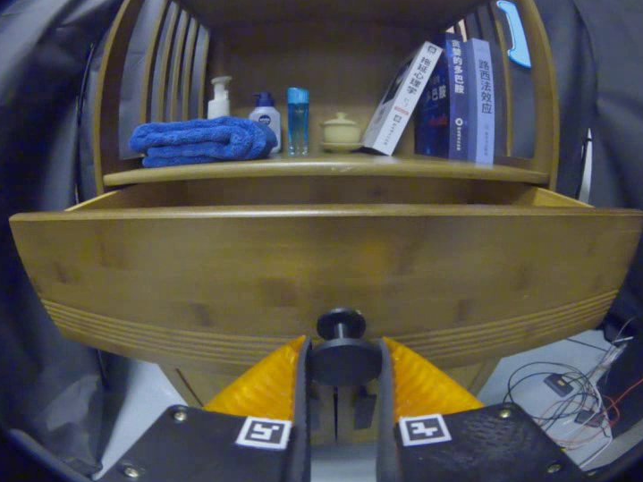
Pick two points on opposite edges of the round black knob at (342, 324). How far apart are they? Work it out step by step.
True span ≈ 2.6 cm
Edge pixels: (317, 324), (365, 324)
Apparent span = 365 − 317 = 48 px
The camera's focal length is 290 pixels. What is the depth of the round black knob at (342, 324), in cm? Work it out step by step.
Depth = focal length × true span / apparent span = 290 × 2.6 / 48 = 15.7 cm
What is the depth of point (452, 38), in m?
0.368
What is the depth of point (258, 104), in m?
0.492
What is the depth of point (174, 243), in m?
0.139
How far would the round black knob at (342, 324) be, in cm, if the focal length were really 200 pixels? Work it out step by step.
Depth = focal length × true span / apparent span = 200 × 2.6 / 48 = 10.8 cm
